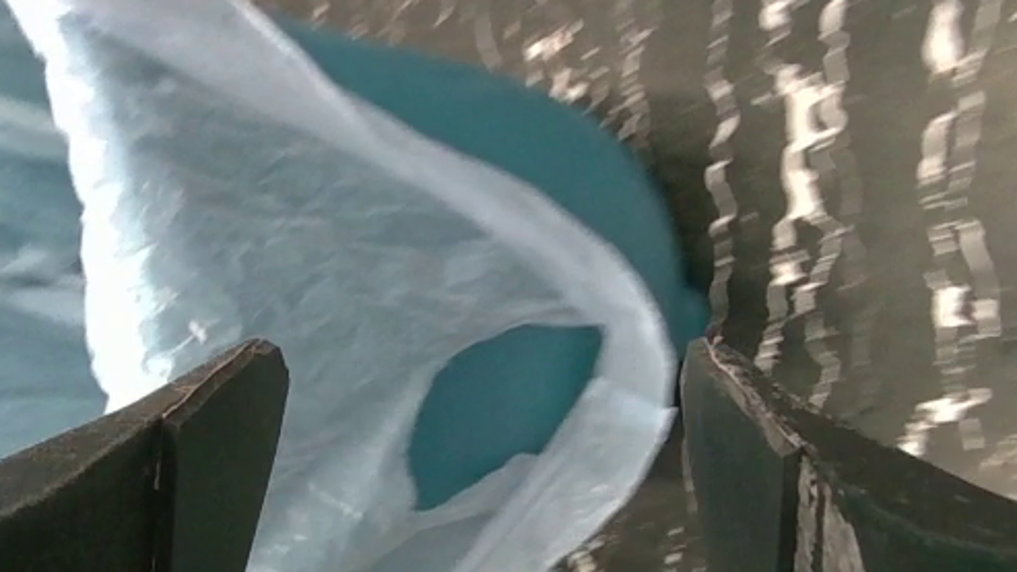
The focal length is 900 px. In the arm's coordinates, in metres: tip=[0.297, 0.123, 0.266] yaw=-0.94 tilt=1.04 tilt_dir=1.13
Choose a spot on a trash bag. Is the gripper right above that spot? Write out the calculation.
Trash bag: pixel (147, 178)
Spot straight below the gripper: (915, 289)
Gap right in the picture ≈ -0.072 m
Gap up in the picture ≈ 0.032 m
Picture right, in the arm's axes = (cos(yaw), sin(yaw)) = (cos(-0.94), sin(-0.94)) = (0.590, -0.808)
Picture up, in the arm's axes = (-sin(yaw), cos(yaw)) = (0.808, 0.590)
Move = gap right · picture right + gap up · picture up = -0.072 · (0.590, -0.808) + 0.032 · (0.808, 0.590) = (-0.017, 0.077) m
New position = tip + move = (0.297, 0.123) + (-0.017, 0.077) = (0.280, 0.200) m
Distance to move = √((-0.017)² + 0.077²) = 0.079 m
Lined up (within 0.02 m)? 0.079 ≥ 0.02, so no
